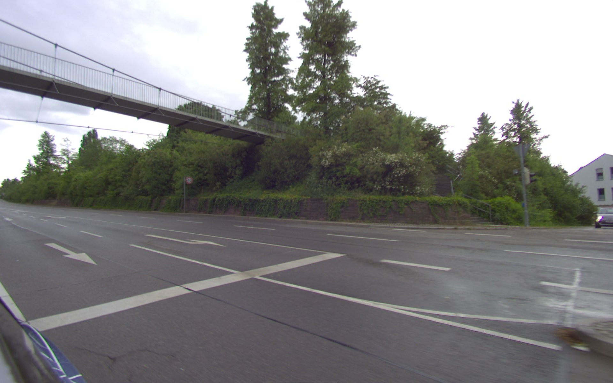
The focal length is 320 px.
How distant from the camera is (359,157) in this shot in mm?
19445

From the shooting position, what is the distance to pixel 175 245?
1029 cm

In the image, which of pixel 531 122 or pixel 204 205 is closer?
pixel 204 205

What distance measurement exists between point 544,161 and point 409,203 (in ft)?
85.5

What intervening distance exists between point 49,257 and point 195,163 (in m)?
22.3

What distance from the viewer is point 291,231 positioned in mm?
14272

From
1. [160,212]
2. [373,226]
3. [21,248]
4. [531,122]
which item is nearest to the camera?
[21,248]

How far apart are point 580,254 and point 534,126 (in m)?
39.6

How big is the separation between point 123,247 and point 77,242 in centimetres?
270

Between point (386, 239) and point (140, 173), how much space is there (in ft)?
105

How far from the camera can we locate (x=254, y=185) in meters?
25.1

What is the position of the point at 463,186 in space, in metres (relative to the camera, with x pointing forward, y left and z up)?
(23.33, -11.82, 0.25)

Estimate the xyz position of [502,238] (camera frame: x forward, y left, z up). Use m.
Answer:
(10.97, -6.90, -1.61)

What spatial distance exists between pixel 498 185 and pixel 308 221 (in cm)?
1385

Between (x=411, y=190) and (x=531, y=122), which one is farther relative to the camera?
(x=531, y=122)

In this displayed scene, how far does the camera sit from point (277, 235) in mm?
12885

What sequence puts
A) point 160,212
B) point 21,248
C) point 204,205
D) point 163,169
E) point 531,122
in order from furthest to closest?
point 531,122, point 163,169, point 160,212, point 204,205, point 21,248

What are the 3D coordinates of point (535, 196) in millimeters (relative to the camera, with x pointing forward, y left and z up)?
(25219, -18520, -481)

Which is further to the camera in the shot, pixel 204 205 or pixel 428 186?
pixel 204 205

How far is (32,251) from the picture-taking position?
30.8 feet

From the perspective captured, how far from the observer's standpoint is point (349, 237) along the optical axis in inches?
468

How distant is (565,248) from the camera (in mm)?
8830

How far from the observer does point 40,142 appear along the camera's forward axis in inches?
3138
